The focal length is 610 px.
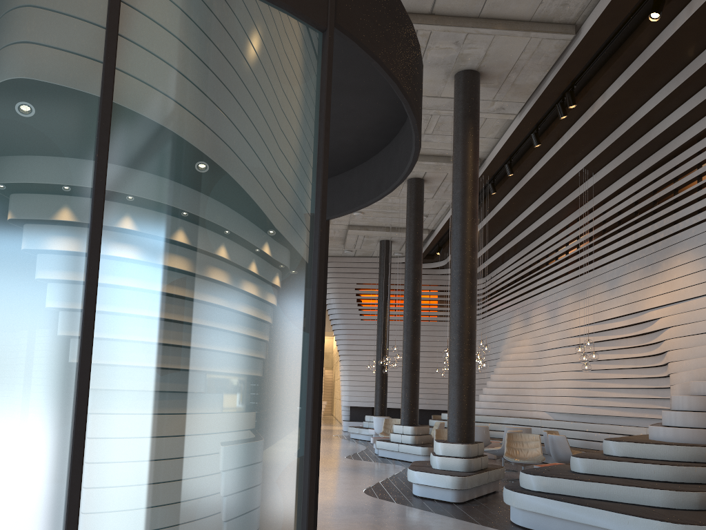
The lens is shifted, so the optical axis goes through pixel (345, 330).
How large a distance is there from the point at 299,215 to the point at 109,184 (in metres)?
0.53

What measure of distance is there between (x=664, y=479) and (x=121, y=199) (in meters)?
6.14

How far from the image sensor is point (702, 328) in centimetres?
853

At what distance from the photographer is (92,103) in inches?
56.5

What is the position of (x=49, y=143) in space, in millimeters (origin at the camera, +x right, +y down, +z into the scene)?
(-678, -429, 1392)

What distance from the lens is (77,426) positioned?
1.34m

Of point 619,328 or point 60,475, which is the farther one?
point 619,328

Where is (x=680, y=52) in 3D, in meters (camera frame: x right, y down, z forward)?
(4.24, -3.53, 7.70)

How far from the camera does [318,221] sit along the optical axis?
177 cm

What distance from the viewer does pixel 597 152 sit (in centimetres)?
1056

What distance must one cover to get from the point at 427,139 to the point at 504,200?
3.31 meters

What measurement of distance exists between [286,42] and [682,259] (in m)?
9.01

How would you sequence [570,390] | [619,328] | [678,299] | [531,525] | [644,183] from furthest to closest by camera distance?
1. [570,390]
2. [619,328]
3. [644,183]
4. [678,299]
5. [531,525]

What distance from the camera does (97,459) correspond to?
1381 millimetres

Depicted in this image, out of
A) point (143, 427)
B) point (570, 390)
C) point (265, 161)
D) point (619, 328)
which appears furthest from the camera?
point (570, 390)

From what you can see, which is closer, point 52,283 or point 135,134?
point 52,283

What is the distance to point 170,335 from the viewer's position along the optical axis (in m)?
1.48

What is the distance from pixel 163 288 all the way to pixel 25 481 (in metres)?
0.52

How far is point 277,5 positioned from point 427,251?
1803 cm

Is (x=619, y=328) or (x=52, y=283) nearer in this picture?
(x=52, y=283)

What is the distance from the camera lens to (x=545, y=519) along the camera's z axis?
6.03 meters

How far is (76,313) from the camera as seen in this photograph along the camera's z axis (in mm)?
1386

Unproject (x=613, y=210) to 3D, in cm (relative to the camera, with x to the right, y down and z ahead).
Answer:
(504, -228, 1147)
